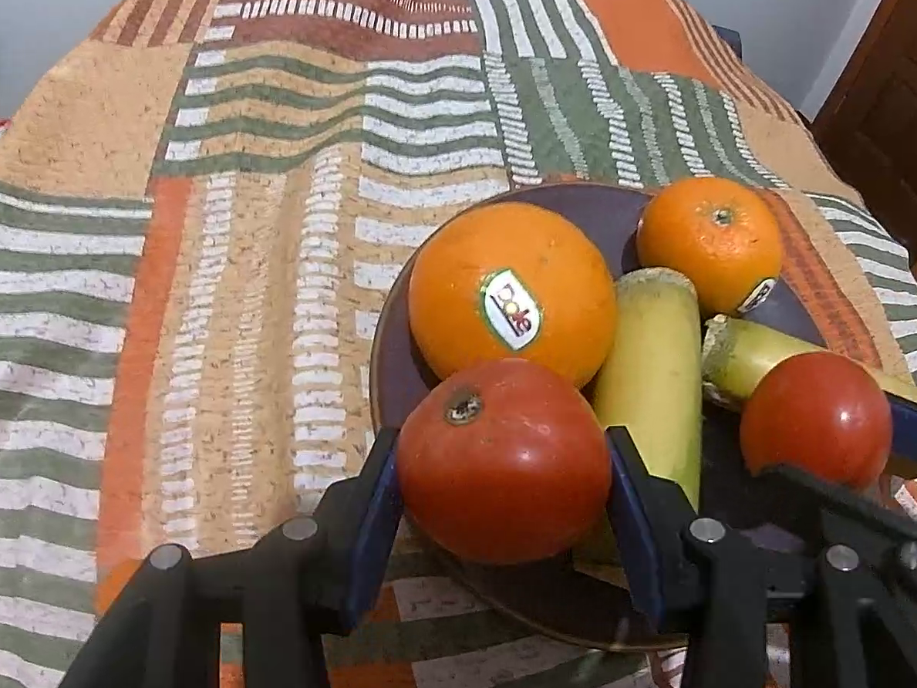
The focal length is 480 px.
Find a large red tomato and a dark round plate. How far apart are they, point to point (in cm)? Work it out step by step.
Large red tomato: at (503, 455), depth ≈ 8.9 cm
Dark round plate: at (567, 605), depth ≈ 12.2 cm
Offset across the image ≈ 6.2 cm
Depth offset = 12.2 − 8.9 = 3.3 cm
Total distance = √(offset across the image² + depth offset²) = √(6.2² + 3.3²) = 7.0 cm
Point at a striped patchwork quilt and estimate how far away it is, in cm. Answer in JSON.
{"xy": [129, 333], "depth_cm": 15.9}
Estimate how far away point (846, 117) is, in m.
1.535
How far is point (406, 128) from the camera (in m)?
0.240
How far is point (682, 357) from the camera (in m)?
0.150
